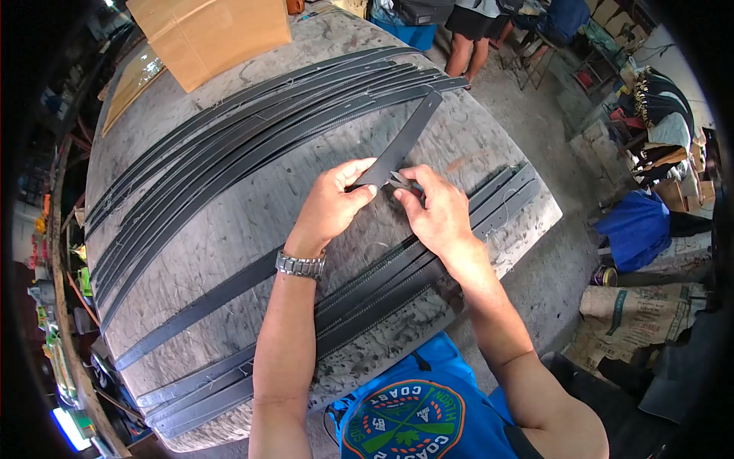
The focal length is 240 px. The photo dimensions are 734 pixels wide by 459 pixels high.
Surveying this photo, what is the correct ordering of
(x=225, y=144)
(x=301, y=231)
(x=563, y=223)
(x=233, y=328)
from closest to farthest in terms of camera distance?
(x=301, y=231), (x=233, y=328), (x=225, y=144), (x=563, y=223)

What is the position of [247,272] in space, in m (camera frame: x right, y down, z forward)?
(-0.206, 0.053, 0.349)

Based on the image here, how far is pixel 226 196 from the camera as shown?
1.202 ft

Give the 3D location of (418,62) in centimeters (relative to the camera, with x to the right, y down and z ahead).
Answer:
(11.2, -42.3, 43.3)

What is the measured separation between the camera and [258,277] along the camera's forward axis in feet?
1.140

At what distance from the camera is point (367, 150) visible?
1.292 feet

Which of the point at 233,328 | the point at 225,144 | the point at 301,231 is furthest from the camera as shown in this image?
the point at 225,144

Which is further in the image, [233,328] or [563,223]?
[563,223]

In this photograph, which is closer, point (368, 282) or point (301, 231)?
point (301, 231)

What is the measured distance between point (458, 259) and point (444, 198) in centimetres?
7.6

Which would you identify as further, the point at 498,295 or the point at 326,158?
the point at 326,158

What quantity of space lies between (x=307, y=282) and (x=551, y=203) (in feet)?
1.625

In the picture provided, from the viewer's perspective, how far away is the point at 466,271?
0.276m

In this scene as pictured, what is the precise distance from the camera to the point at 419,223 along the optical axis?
0.287 meters

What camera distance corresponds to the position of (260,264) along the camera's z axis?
1.154 feet

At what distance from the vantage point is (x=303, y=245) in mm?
267

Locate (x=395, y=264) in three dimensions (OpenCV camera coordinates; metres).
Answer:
(0.036, 0.036, 0.350)

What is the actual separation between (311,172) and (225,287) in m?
0.249

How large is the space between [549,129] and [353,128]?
6.033ft

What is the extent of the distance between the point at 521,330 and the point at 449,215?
0.209 m

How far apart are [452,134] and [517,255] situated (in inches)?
10.32

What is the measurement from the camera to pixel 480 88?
4.387ft

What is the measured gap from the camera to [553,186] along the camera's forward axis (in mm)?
1203
